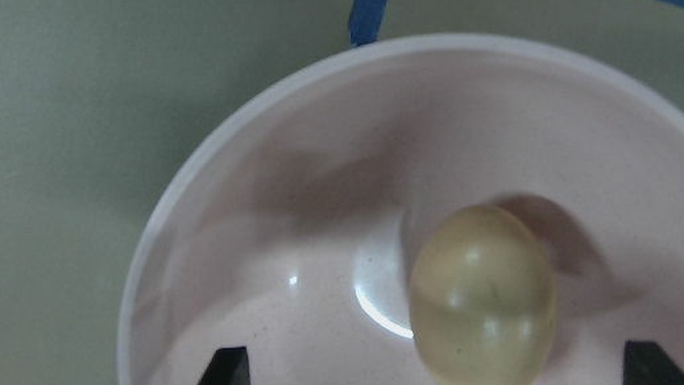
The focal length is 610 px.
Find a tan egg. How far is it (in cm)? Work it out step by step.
Pixel: (481, 299)
Opposite edges: (409, 305), (556, 305)
Size in the image = 556 - 409 = 147 px
True size ≈ 4.1 cm
Distance from the camera = focal length × true size / size in the image = 610 × 4.1 / 147 = 17.0 cm
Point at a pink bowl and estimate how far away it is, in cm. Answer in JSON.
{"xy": [222, 219], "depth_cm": 16.1}
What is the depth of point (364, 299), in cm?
19.6
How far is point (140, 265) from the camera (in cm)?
13.1
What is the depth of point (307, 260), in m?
0.191
